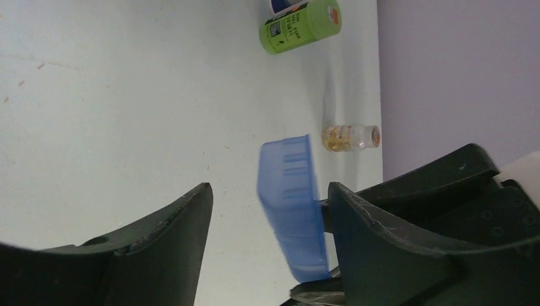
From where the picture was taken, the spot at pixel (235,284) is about 35.3 centimetres away.
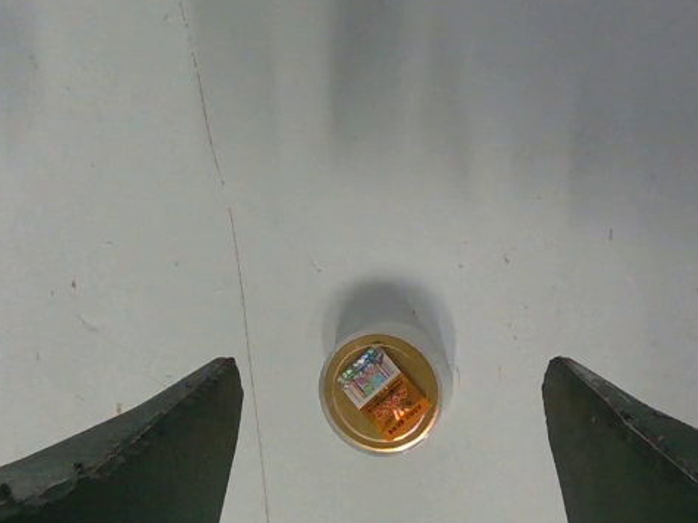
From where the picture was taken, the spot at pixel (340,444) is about 20.8 centimetres away.
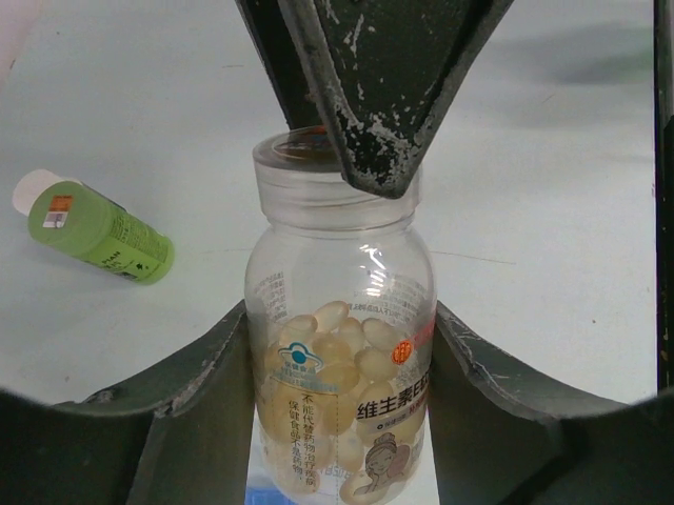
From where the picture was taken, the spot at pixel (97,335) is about 40.8 centimetres away.
